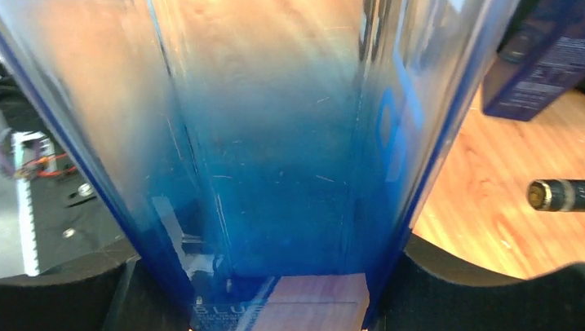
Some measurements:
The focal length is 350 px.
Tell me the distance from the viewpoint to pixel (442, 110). Roughly 56 millimeters
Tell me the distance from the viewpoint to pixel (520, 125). Roughly 416 millimeters
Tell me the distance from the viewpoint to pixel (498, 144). Roughly 409 millimeters
